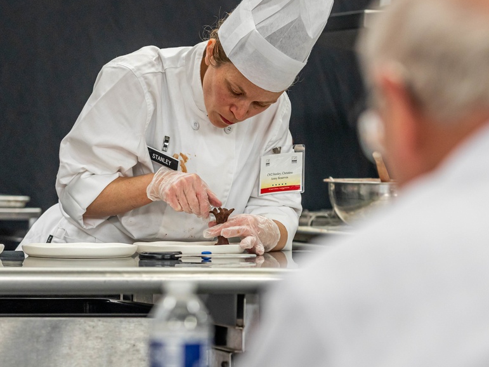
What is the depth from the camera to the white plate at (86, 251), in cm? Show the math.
Opposite edges: (22, 250), (136, 250)
Physical span across the line of sight ≈ 22.2 cm
Apparent span = 136 - 22 = 114 px
Focal length ≈ 1980 px
Depth = focal length × physical span / apparent span = 1980 × 22.2 / 114 = 385.6 cm
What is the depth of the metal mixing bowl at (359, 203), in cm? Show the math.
Opposite edges: (327, 193), (396, 194)
Physical span across the line of sight ≈ 14.8 cm
Apparent span = √((396 - 327)² + (194 - 193)²) = 69 px
Depth = focal length × physical span / apparent span = 1980 × 14.8 / 69 = 424.7 cm
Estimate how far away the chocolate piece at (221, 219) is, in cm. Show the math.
Opposite edges: (222, 207), (218, 245)
Physical span across the line of sight ≈ 7.8 cm
Apparent span = √((222 - 218)² + (245 - 207)²) = 38 px
Depth = focal length × physical span / apparent span = 1980 × 7.8 / 38 = 406.4 cm
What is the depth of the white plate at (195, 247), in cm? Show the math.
Opposite edges: (137, 247), (243, 249)
Physical span across the line of sight ≈ 21.2 cm
Apparent span = √((243 - 137)² + (249 - 247)²) = 106 px
Depth = focal length × physical span / apparent span = 1980 × 21.2 / 106 = 396.0 cm
